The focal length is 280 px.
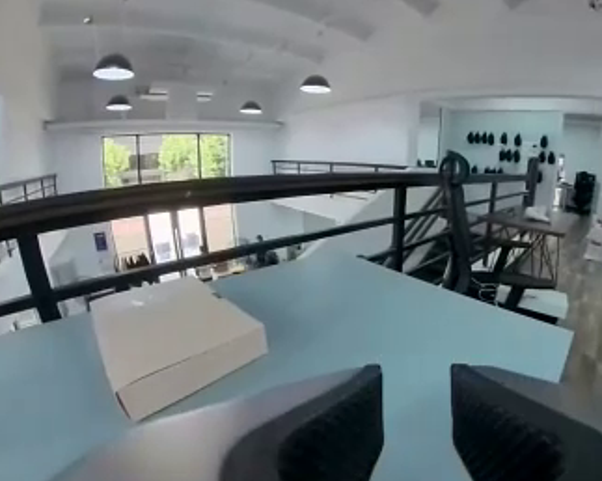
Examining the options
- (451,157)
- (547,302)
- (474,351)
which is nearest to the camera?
(474,351)

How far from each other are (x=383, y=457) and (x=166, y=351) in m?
0.329

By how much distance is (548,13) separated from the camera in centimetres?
210.4

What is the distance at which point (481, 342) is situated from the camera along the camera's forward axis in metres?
0.436

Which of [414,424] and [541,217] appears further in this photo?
[541,217]

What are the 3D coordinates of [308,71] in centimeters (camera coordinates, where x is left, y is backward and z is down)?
(4.8, -636.3, -402.2)

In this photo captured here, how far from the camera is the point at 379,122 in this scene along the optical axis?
5.060 metres

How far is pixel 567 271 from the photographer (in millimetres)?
2067

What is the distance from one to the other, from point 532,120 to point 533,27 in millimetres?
2174

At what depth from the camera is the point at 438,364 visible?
0.407m

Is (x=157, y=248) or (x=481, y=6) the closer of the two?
(x=481, y=6)

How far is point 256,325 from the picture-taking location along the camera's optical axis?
48.1cm

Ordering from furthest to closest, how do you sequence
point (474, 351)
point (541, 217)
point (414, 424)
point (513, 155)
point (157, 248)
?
point (157, 248) → point (513, 155) → point (541, 217) → point (474, 351) → point (414, 424)

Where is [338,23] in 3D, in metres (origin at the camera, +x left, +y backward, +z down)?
(-0.372, -4.307, -3.828)

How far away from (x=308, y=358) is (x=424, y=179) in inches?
47.51

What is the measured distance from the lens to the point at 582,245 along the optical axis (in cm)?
272.7

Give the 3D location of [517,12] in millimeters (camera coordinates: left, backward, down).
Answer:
(-2701, -2465, -3351)

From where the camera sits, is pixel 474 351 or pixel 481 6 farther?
pixel 481 6

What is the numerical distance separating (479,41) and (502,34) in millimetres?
373

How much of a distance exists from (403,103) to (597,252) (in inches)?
159.10

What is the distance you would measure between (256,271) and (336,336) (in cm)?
39.6

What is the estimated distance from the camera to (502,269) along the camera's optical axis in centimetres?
135.2

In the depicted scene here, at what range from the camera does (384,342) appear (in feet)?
1.612
